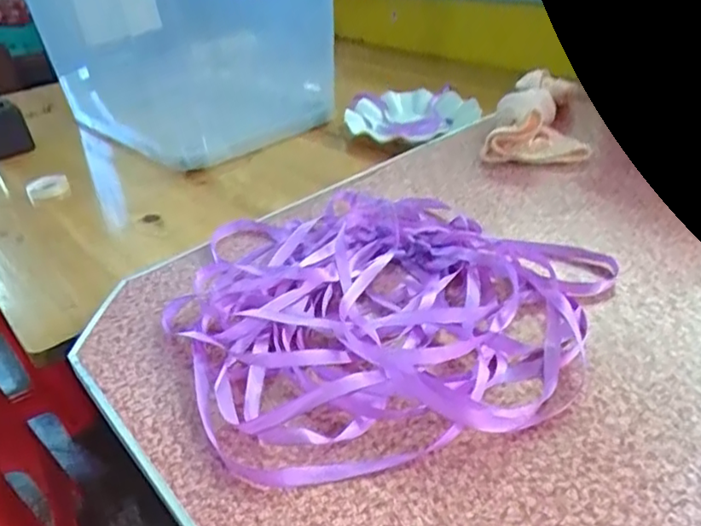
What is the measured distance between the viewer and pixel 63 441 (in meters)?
1.247

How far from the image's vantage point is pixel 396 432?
336 millimetres

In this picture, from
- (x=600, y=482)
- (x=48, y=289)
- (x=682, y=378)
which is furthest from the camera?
(x=48, y=289)

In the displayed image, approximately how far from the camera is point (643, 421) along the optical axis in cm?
32.6

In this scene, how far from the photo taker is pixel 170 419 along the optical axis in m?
0.359

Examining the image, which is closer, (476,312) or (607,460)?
(607,460)

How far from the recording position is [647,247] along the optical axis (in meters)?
0.463

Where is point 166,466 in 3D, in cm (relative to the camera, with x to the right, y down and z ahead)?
(-10.4, 11.5, 32.9)

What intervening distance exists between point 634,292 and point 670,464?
14.8 cm

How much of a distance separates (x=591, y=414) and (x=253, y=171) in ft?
1.539

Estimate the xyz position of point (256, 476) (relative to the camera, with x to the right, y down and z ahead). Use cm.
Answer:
(-5.1, 11.5, 31.6)

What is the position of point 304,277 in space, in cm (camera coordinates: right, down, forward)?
(-3.4, 1.1, 44.0)

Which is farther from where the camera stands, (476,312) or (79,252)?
(79,252)

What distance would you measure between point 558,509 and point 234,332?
0.742 ft

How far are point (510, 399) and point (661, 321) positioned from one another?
13.0 cm

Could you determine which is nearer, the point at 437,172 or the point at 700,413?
the point at 700,413

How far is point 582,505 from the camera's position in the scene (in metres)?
0.289

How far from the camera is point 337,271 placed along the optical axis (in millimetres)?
441

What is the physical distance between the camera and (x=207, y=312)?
0.428 m

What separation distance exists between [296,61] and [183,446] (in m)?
0.977

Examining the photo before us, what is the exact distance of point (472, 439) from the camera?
32.4 centimetres

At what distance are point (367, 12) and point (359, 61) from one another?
0.296 ft

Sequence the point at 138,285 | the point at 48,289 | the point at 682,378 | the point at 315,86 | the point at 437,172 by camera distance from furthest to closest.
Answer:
the point at 315,86 > the point at 48,289 > the point at 437,172 > the point at 138,285 > the point at 682,378
